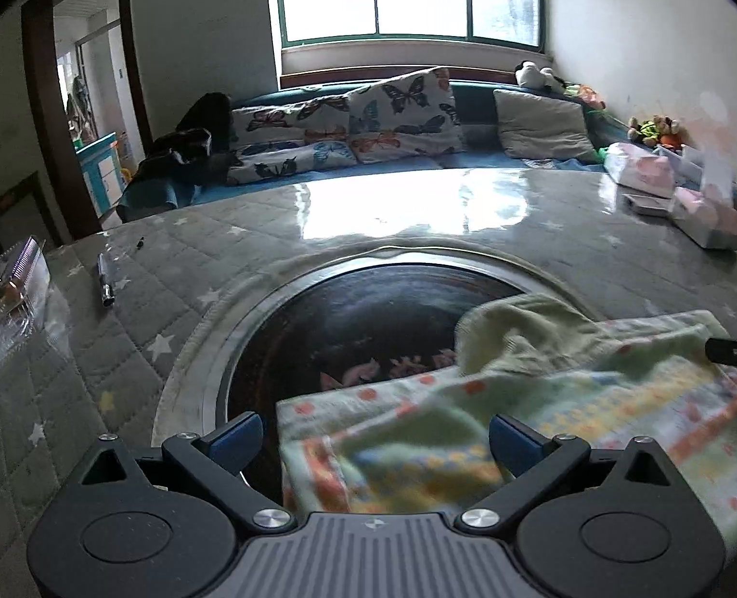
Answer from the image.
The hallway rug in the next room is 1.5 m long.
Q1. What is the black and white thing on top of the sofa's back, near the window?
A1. A stuffed toy

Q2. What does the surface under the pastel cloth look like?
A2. It is a tabletop with a grey quilted, star-patterned cover around a dark centre.

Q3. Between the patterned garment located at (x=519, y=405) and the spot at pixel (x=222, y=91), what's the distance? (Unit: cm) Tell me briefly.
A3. Just about 208.4 cm.

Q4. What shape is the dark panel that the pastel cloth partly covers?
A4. The dark panel is round.

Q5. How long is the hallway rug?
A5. The hallway rug is 1.5 m long.

